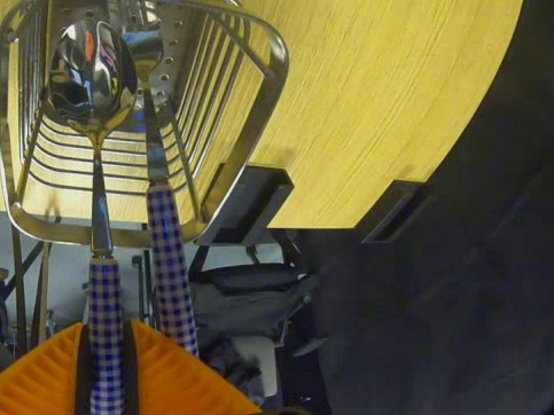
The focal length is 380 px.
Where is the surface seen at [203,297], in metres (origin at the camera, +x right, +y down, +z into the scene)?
(-0.199, 0.302, 1.064)

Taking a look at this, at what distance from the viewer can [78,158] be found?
0.222 m

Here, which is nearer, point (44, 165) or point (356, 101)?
point (44, 165)

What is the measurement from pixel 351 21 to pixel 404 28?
0.152ft

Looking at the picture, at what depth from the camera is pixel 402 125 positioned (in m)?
0.296

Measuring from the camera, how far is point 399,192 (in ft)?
1.166

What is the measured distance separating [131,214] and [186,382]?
21.6 centimetres

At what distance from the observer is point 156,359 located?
0.347 ft

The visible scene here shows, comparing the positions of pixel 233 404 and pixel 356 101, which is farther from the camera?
pixel 356 101

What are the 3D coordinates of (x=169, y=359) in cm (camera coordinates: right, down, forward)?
(-2.9, 5.5, 10.7)

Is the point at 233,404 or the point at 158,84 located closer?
the point at 233,404

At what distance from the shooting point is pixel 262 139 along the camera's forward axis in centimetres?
25.9

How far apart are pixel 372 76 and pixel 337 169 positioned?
0.095 metres

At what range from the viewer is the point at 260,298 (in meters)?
1.128

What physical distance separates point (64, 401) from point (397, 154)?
1.035ft

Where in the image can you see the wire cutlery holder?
[138,94]

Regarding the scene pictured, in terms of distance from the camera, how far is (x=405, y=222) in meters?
0.394

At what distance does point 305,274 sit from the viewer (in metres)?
1.233
